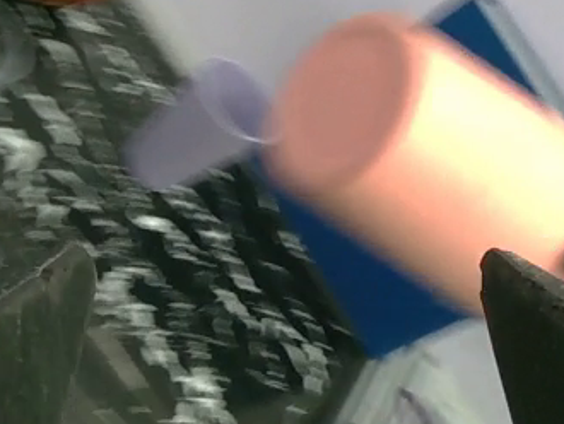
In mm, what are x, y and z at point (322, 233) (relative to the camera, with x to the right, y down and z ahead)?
(45, 23, 755)

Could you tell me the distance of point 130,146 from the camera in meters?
0.64

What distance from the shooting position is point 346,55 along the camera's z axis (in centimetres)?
20.1

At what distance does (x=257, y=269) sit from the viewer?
0.70m

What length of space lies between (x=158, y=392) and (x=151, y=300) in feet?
0.26

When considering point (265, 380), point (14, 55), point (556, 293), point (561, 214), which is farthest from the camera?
point (265, 380)

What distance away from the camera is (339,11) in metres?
0.75

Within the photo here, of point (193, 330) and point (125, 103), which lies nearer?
point (193, 330)

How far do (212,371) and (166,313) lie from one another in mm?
66

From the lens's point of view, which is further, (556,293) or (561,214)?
(561,214)

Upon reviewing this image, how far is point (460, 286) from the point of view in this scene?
231 millimetres

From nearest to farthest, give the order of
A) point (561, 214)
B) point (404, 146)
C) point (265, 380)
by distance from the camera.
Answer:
point (404, 146) → point (561, 214) → point (265, 380)

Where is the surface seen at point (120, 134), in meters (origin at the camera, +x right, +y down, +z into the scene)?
(-0.156, -0.075, 0.644)

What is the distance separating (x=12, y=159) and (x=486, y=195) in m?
0.44

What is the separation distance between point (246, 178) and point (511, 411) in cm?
64.1

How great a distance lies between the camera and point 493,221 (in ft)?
0.69

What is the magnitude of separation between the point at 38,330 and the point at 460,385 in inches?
32.95

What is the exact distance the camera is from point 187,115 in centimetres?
56.6

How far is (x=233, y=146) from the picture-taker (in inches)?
22.61

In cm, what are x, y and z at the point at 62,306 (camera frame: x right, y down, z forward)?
(-4.2, 1.8, 13.0)

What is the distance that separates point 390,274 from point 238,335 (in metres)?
0.19

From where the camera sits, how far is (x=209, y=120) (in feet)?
1.82
